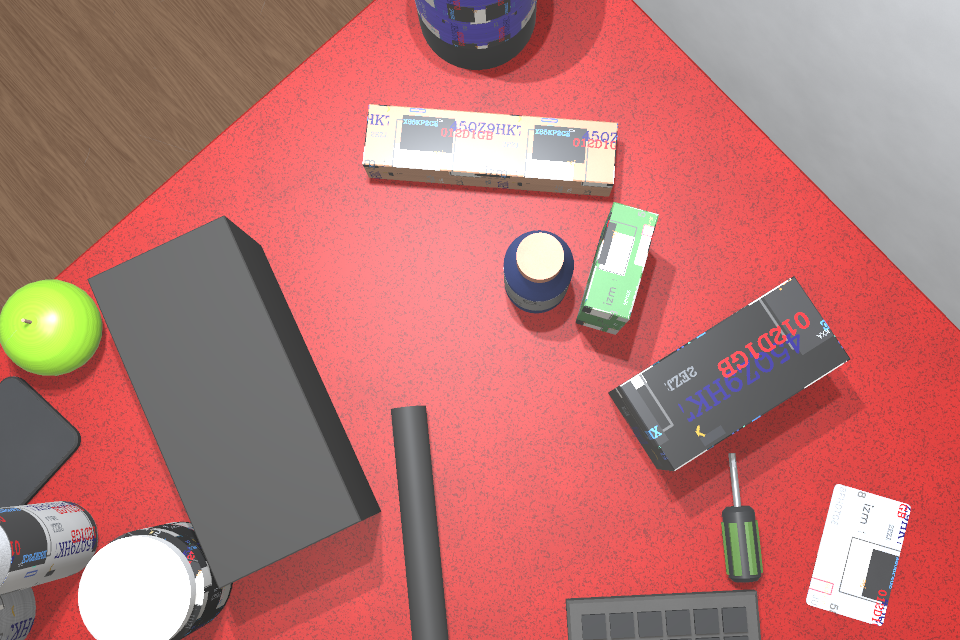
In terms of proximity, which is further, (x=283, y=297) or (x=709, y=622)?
(x=283, y=297)

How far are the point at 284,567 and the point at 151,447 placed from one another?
0.129 metres

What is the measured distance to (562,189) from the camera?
0.730m

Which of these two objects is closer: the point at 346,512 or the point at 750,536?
the point at 346,512

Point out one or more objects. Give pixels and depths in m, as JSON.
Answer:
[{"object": "jar", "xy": [150, 586], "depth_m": 0.621}, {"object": "bottle", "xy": [537, 271], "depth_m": 0.635}]

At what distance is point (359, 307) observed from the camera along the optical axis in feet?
2.410

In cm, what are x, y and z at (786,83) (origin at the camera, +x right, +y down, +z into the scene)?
(25.2, -19.4, 83.1)

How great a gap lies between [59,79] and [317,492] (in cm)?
138.3

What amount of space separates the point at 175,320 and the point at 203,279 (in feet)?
0.102

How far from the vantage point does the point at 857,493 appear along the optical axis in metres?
0.707

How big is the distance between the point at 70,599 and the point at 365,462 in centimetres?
22.9

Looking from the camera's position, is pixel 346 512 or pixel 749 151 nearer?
pixel 346 512

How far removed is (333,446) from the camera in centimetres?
64.5

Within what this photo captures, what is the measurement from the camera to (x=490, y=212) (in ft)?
2.430

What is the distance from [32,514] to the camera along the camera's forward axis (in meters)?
0.642

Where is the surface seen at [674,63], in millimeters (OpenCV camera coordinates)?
(144, -190, 751)

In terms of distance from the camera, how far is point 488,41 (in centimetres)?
70.4

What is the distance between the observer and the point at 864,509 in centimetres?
70.5
